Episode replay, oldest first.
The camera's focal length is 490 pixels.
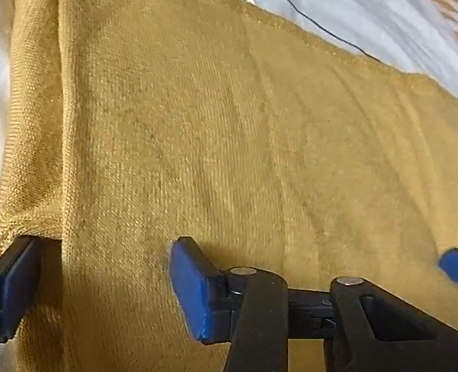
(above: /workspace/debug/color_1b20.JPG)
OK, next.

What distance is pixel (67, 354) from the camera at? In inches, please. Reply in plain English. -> Pixel (67, 354) sits about 5.1 in away.
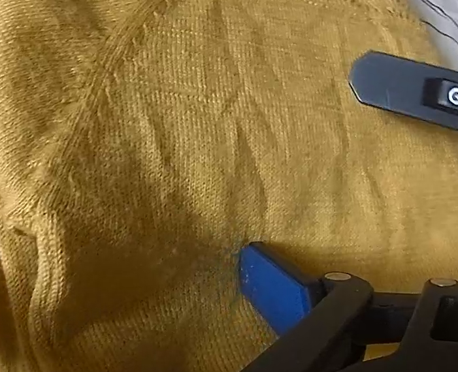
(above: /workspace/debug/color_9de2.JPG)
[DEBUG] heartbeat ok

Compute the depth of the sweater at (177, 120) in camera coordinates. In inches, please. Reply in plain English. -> Estimated at 5.7 in.
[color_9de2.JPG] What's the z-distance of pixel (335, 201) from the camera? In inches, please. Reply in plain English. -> It's roughly 6.4 in from the lens.
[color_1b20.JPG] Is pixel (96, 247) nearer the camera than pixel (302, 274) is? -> yep
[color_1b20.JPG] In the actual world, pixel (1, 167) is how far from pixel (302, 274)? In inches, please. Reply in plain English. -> Roughly 4.8 in.
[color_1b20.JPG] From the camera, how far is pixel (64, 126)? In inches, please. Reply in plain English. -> About 6.3 in.
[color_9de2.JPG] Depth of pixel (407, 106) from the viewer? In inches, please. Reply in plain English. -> The camera is 6.0 in from pixel (407, 106).
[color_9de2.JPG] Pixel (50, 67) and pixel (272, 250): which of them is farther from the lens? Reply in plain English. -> Pixel (272, 250) is further away.
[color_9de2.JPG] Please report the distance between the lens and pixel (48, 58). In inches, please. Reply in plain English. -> That's 5.1 in.
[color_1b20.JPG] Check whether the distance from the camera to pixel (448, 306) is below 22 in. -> yep
